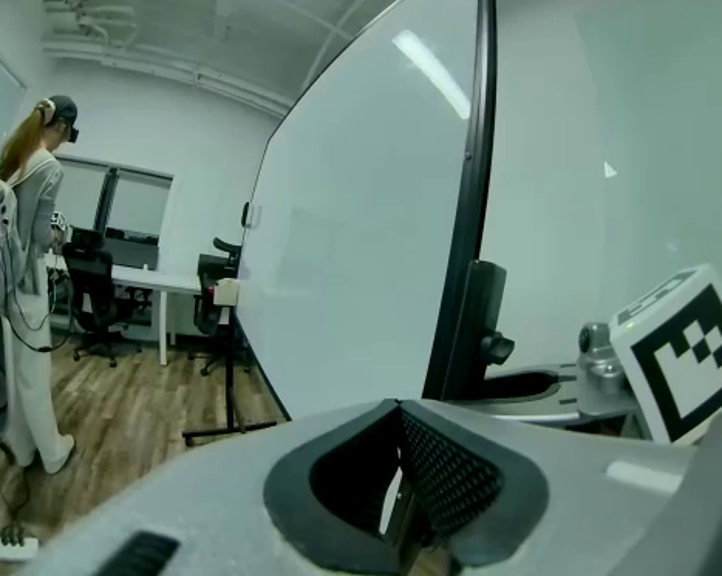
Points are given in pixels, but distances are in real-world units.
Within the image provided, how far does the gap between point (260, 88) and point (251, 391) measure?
10.515 ft

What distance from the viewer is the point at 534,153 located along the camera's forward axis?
69.0 cm

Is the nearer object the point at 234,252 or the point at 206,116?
the point at 234,252

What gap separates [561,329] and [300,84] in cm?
356.4

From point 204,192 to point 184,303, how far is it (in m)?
1.260

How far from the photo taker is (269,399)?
179.7 cm

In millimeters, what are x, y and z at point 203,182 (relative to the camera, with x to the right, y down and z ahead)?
(-1834, -1184, 2358)

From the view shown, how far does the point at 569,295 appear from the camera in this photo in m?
0.563

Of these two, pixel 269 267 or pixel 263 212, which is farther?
pixel 263 212

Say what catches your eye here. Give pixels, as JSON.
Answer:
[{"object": "whiteboard", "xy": [367, 252]}]

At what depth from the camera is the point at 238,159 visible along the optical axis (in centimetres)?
251.8

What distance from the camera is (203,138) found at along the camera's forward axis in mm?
2244

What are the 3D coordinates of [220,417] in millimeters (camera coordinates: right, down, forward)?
(-1016, 901, 1438)

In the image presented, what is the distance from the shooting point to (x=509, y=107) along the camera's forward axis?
78.7cm

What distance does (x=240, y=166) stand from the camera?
254.1cm

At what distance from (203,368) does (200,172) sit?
2.108 m

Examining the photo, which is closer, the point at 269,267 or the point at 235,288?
the point at 269,267

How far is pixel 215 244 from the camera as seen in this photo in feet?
5.492
